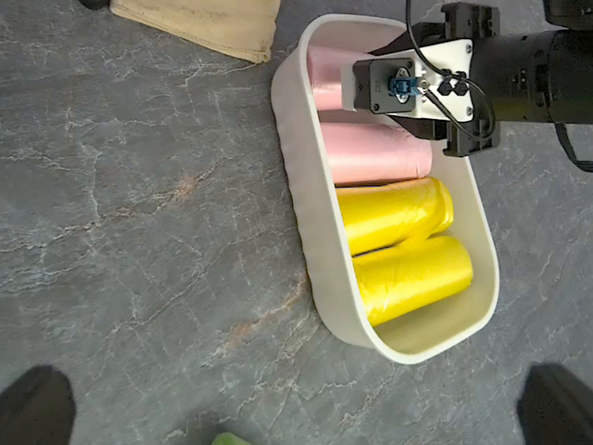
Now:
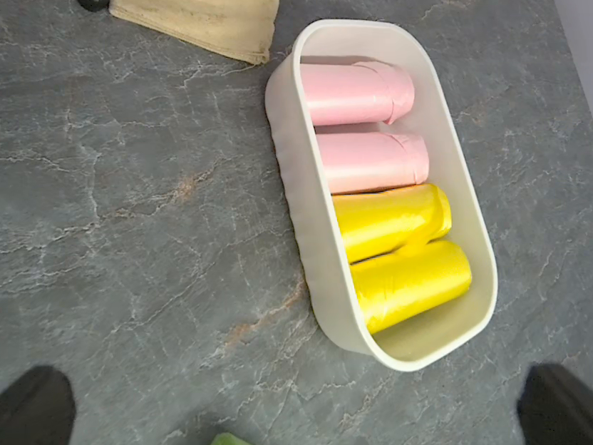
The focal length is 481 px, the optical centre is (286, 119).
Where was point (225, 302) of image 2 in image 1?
[226, 301]
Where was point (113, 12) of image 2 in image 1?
[114, 10]
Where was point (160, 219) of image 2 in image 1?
[160, 218]
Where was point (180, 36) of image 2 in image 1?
[181, 34]
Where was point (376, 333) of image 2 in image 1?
[378, 325]
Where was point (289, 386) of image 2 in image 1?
[290, 385]
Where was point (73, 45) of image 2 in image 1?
[74, 43]
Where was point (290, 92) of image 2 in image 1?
[295, 83]
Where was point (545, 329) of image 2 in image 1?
[546, 329]
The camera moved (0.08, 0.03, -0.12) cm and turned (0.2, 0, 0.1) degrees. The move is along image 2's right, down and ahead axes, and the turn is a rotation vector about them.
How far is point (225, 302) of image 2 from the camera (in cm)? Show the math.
In image 1: (226, 301)
Lens distortion: small, but non-square pixels can throw off triangulation
Estimated depth ~ 33.1 cm
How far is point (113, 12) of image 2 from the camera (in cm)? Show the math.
In image 1: (114, 10)
Lens distortion: small, but non-square pixels can throw off triangulation
Estimated depth ~ 34.6 cm
